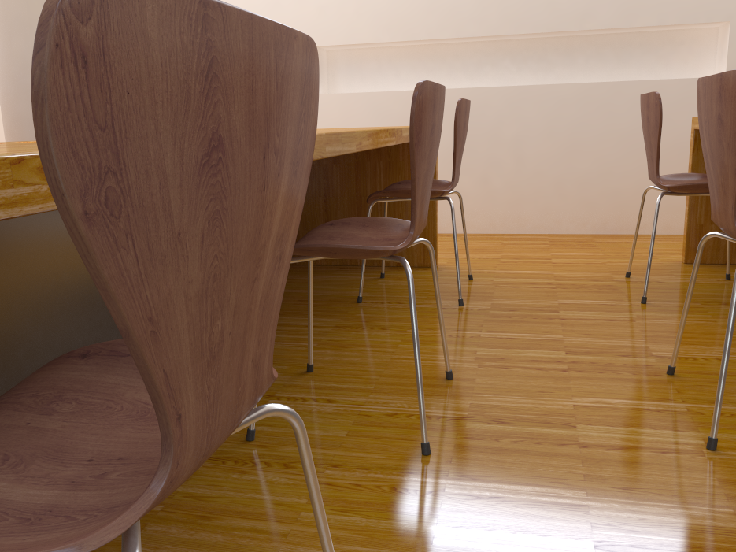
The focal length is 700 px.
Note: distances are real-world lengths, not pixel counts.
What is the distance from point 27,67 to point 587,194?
2.74 m

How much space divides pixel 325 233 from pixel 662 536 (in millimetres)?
927

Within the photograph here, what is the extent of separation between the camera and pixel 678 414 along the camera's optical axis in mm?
1480

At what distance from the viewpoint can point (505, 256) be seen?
3256 millimetres

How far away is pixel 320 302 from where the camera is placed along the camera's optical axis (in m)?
2.50

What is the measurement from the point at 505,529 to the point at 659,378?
31.2 inches

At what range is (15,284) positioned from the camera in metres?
1.55

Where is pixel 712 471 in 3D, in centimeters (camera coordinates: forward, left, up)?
(124, -61, -35)

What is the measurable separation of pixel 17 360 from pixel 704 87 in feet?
5.16

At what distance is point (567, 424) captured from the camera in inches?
56.9

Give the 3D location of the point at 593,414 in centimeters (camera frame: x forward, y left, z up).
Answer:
(149, -48, -30)

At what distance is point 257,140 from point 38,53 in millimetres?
191

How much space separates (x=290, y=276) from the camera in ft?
9.74

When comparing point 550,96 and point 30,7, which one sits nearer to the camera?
point 30,7

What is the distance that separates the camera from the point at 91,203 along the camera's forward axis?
322mm

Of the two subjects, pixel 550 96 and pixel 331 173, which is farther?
pixel 550 96

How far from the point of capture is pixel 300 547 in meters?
1.05

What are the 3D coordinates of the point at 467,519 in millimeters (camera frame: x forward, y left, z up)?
(1112, -158, -388)

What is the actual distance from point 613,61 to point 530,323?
224 centimetres

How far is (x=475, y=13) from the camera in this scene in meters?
3.69

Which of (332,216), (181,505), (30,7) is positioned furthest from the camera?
(332,216)

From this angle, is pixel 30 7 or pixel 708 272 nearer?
pixel 30 7

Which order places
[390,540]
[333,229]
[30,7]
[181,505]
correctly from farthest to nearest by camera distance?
[30,7]
[333,229]
[181,505]
[390,540]
